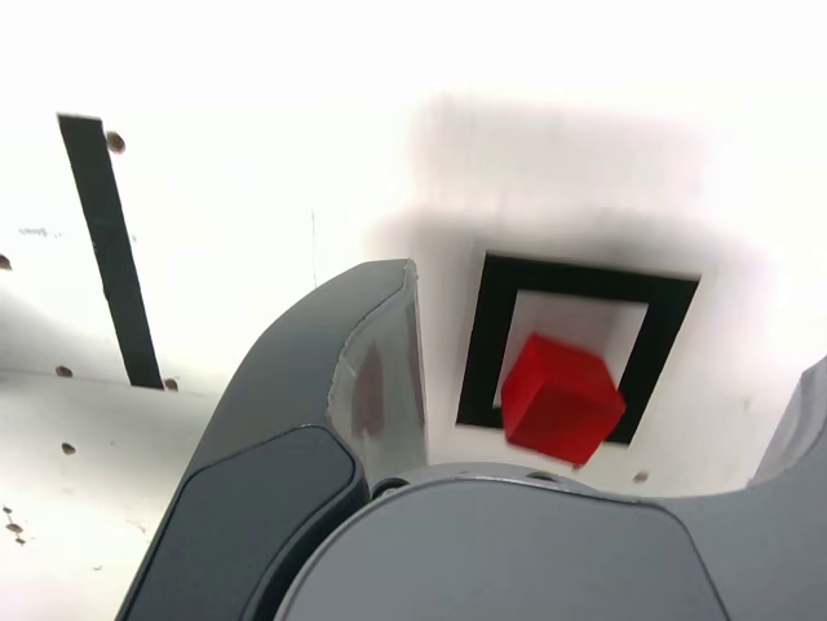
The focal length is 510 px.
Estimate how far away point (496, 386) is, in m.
0.267
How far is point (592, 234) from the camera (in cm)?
22.0
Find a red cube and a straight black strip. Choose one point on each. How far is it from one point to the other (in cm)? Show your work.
Red cube: pixel (564, 404), depth ≈ 21.9 cm
Straight black strip: pixel (84, 139), depth ≈ 21.9 cm
Gap in the image plane ≈ 24.0 cm
Depth gap = 21.9 − 21.9 = 0.0 cm
Straight-line distance = √(gap in the image plane² + depth gap²) = √(24.0² + 0.0²) = 24.0 cm
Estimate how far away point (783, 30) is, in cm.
17.6
